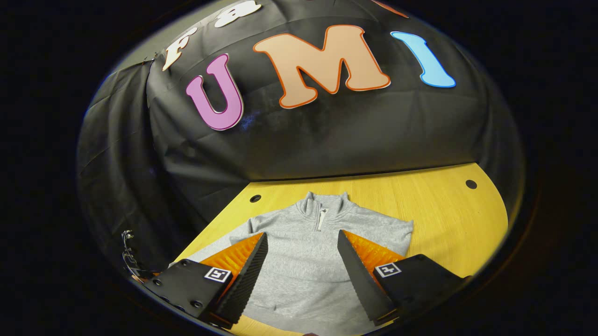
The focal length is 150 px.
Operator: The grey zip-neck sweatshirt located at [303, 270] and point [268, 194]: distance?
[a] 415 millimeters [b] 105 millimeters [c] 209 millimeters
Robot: [a] 415 millimeters
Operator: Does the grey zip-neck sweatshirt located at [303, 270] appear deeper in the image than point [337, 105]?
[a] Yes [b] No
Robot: [b] No
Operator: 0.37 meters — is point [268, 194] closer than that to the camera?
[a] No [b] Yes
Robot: [a] No
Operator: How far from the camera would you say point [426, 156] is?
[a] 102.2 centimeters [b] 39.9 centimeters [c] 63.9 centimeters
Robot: [b] 39.9 centimeters
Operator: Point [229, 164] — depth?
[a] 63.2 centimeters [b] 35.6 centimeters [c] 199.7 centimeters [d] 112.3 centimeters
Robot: [a] 63.2 centimeters
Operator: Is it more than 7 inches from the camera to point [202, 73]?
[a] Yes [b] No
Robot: [a] Yes
